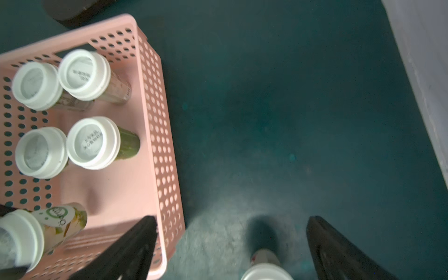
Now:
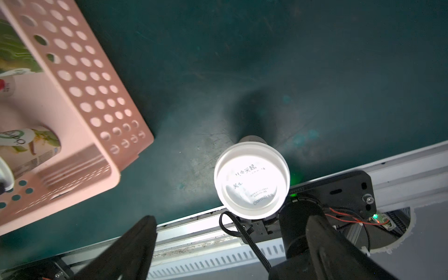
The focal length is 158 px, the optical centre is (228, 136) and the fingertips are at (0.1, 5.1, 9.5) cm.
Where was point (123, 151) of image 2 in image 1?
[170, 242]
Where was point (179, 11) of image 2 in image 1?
[233, 149]
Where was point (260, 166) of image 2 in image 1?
out of view
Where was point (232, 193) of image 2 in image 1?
out of view
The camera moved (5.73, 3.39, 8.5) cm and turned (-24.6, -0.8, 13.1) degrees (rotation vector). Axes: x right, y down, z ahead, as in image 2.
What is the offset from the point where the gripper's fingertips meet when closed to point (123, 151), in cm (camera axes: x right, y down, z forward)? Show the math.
In image 1: (170, 242)
Lens distortion: small
With the camera's turn undone = (170, 242) rotated by (24.6, 0.8, -13.1) degrees = (196, 170)
Parallax in x = 196 - 123 = 73 px
Pixels from centre = 196 - 228 = -32 px
Depth = (focal length · move right - pixels from centre · move ahead) / parallax = (158 · 5.73 - (-32) · 8.5) / 73 = (905.34 - (-272)) / 73 = 1177.34 / 73 = 16.1 cm
Right of the camera ≈ -10.8 cm
Down from the camera ≈ 1.4 cm
From the fingertips = (right, down, depth) - fingertips = (-10.8, 1.4, 16.1) - (0.1, 5.1, 9.5) = (-10.9, -3.7, 6.6) cm
Between the fingers? no
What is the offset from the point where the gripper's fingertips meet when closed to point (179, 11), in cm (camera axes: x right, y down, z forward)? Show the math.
In image 1: (233, 149)
Lens distortion: small, but non-square pixels can throw off triangulation
Estimated depth ≈ 17.6 cm
Right of the camera ≈ -5.5 cm
Down from the camera ≈ -13.1 cm
From the fingertips = (right, down, depth) - fingertips = (-5.5, -13.1, 17.6) - (0.1, 5.1, 9.5) = (-5.6, -18.2, 8.1) cm
Between the fingers? no
